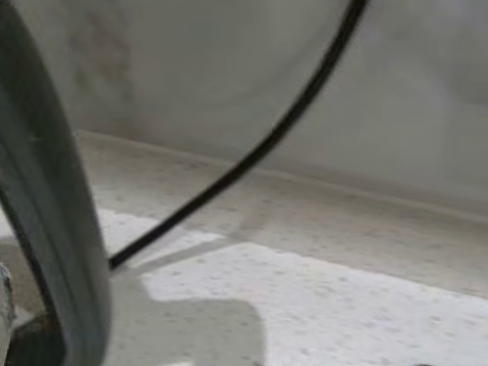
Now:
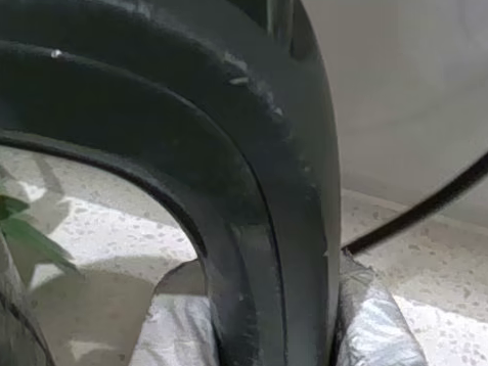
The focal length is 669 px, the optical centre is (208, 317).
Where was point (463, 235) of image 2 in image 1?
[305, 188]
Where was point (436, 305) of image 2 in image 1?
[294, 251]
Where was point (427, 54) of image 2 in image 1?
[249, 37]
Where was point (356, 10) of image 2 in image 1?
[190, 4]
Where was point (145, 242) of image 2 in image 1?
hidden
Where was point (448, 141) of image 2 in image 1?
[277, 107]
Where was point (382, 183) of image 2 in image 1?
[232, 145]
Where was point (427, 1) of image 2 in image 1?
out of view
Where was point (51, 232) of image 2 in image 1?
out of view
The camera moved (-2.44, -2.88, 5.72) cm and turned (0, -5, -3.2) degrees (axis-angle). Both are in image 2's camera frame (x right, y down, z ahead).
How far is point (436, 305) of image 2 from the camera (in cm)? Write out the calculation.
Same point in image 1: (294, 251)
Lens distortion: small
Corrected for the turn = (294, 251) rotated by (0, 5, 3.2) degrees = (358, 257)
Disparity in x = 358 - 436 = -78 px
Pixels from centre = 358 - 208 = 150 px
Depth = (focal length * move right - pixels from centre * move ahead) / disparity = (669 * (-2.44) - 150 * 5.72) / (-78) = (-1632.36 - 858) / (-78) = -2490.36 / (-78) = 31.9 cm
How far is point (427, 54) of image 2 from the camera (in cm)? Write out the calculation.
Same point in image 1: (249, 37)
Lens distortion: small
Corrected for the turn = (249, 37) rotated by (0, 5, 3.2) degrees = (324, 39)
Disparity in x = 324 - 427 = -103 px
Pixels from centre = 324 - 208 = 116 px
Depth = (focal length * move right - pixels from centre * move ahead) / disparity = (669 * (-2.44) - 116 * 5.72) / (-103) = (-1632.36 - 663.52) / (-103) = -2295.88 / (-103) = 22.3 cm
